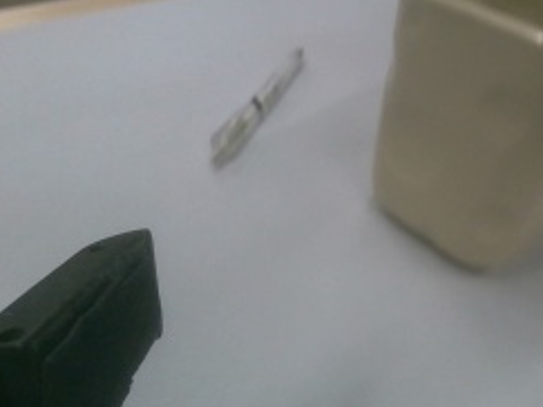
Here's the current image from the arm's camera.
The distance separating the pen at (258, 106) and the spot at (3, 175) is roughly 14 cm.
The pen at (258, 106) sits 30 cm from the camera.
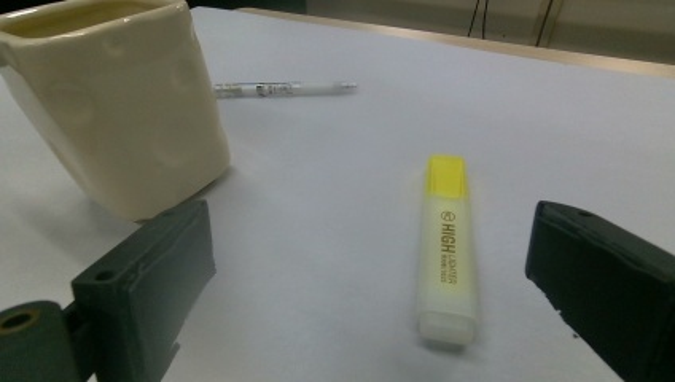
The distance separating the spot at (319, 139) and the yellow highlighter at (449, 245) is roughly 14 cm.
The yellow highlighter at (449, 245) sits 16 cm from the camera.
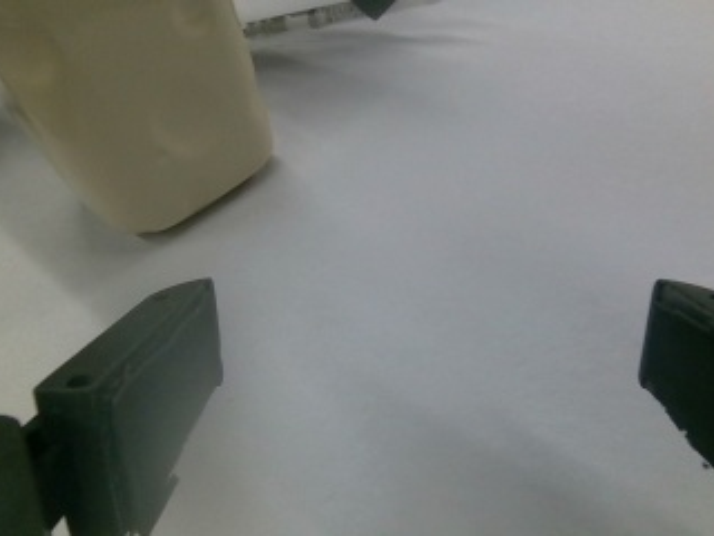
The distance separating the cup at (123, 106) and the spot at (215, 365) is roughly 11 cm.
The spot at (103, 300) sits 19 cm from the camera.
